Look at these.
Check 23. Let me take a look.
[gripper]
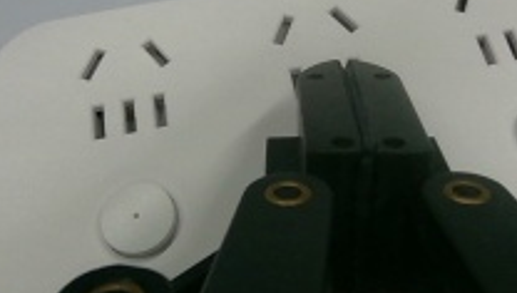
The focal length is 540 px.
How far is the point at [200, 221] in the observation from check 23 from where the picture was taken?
about 10.4 centimeters
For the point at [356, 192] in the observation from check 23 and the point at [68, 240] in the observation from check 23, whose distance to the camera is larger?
the point at [68, 240] in the observation from check 23
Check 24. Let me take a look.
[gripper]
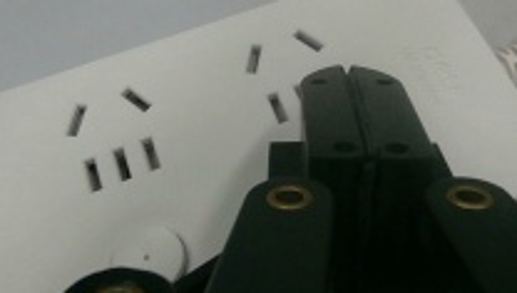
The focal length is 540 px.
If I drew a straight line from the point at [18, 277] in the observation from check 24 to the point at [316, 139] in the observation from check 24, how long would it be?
about 6.7 centimeters
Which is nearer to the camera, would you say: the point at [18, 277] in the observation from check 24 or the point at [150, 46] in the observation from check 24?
the point at [18, 277] in the observation from check 24
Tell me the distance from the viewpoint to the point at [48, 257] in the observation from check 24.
about 11.1 centimeters
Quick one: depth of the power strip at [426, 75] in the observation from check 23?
about 11.2 centimeters
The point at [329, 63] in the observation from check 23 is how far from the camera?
about 11.4 centimeters
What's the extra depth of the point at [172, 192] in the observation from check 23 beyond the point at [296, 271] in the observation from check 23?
about 4.6 centimeters
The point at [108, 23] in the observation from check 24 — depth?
about 17.3 centimeters
